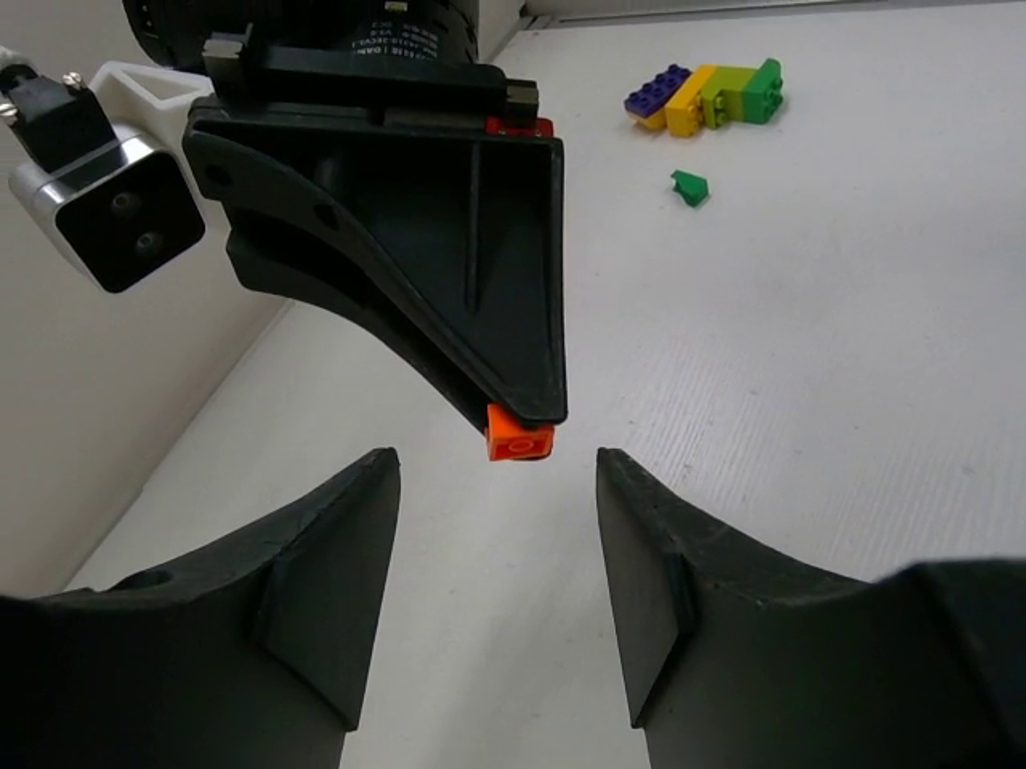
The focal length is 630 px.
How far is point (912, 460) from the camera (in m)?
0.355
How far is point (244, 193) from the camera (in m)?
0.171
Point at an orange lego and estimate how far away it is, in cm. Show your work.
Location: (510, 441)
Endpoints: (486, 432), (553, 432)
Size in the image = 553 - 486 = 67 px
Real size ≈ 1.7 cm
Distance = focal length · real size / size in the image = 630 · 1.7 / 67 = 16.0 cm
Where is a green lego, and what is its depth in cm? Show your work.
Location: (760, 96)
Endpoints: (759, 124), (765, 62)
Size in the image = √((765 - 759)² + (124 - 62)²) = 62 px
Real size ≈ 5.4 cm
Distance = focal length · real size / size in the image = 630 · 5.4 / 62 = 54.9 cm
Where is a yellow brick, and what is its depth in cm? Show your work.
Location: (685, 104)
Endpoints: (678, 135), (695, 71)
Size in the image = √((695 - 678)² + (135 - 71)²) = 66 px
Real size ≈ 6.0 cm
Distance = focal length · real size / size in the image = 630 · 6.0 / 66 = 57.3 cm
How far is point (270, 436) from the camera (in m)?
0.543
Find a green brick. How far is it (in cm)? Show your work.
Location: (725, 88)
Endpoints: (716, 127), (732, 68)
Size in the image = √((732 - 716)² + (127 - 68)²) = 61 px
Real size ≈ 5.1 cm
Distance = focal length · real size / size in the image = 630 · 5.1 / 61 = 52.7 cm
